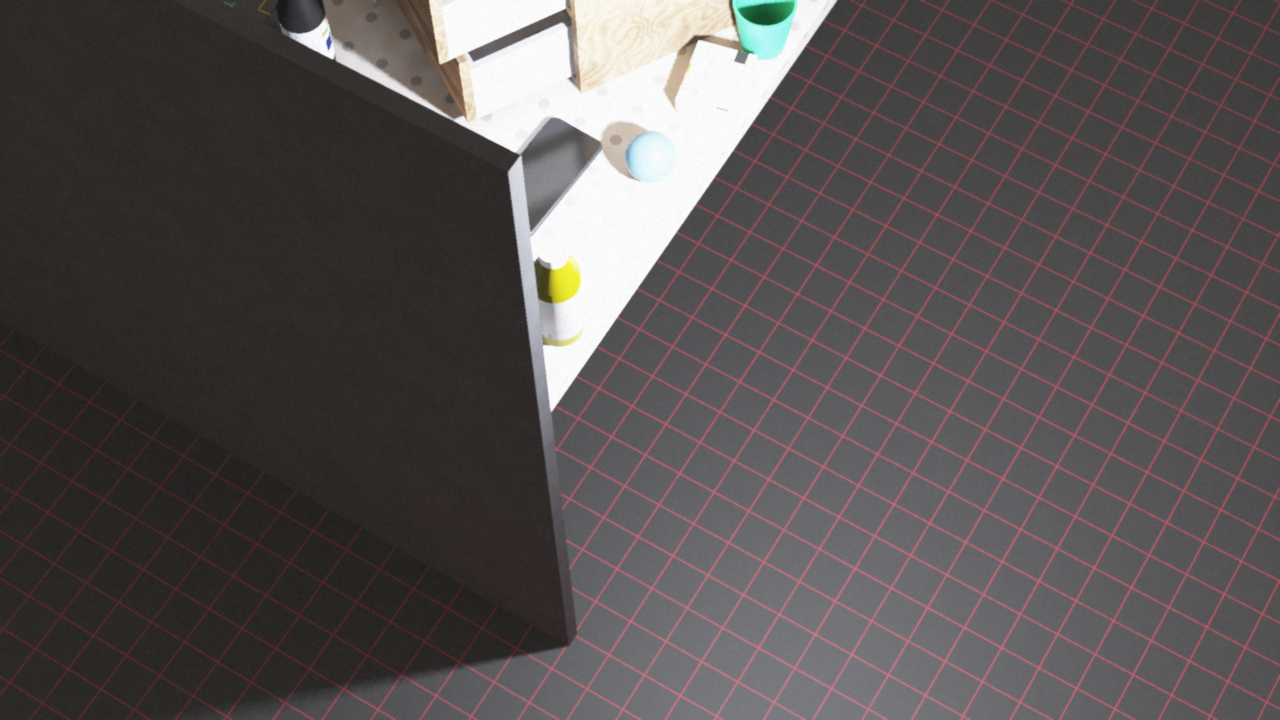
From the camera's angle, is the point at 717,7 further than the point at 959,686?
No

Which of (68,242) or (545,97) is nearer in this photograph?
(545,97)

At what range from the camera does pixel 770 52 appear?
251.7 cm

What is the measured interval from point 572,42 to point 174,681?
1007mm

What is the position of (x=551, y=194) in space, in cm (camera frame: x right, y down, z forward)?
(-9.6, -18.0, 244.6)

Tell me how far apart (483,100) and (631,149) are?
0.177m

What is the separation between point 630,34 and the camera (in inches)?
97.14

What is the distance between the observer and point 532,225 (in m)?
2.428

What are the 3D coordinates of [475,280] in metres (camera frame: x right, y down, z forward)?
(-0.154, -0.074, 2.110)

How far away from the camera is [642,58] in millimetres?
2518

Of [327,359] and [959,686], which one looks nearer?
[327,359]

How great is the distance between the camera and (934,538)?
2.947 meters

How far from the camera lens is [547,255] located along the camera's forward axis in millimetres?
2237

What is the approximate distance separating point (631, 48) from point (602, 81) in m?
0.053

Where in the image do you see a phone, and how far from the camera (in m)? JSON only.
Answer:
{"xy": [554, 166], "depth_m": 2.463}

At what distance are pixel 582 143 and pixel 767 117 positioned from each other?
2.720ft

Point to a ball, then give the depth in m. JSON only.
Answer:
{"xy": [650, 156], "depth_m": 2.414}

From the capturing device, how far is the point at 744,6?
2.515m

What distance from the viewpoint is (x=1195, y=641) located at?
287.4 centimetres
